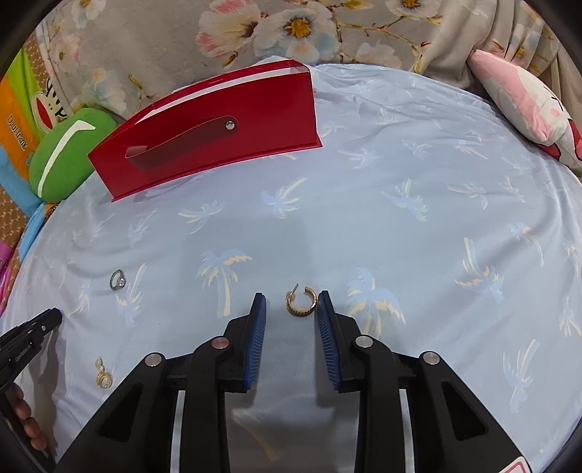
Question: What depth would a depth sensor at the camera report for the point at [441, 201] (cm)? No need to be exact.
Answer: About 16 centimetres.

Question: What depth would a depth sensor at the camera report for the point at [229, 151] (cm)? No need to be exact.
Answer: About 24 centimetres.

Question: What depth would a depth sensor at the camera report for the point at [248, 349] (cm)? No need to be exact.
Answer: About 8 centimetres.

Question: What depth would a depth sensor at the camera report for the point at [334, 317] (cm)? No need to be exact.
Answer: About 9 centimetres.

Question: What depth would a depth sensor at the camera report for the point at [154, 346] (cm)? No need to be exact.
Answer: About 12 centimetres.

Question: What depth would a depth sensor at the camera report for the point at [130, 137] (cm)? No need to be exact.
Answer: About 20 centimetres.

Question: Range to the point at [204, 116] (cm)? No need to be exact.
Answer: About 21 centimetres.

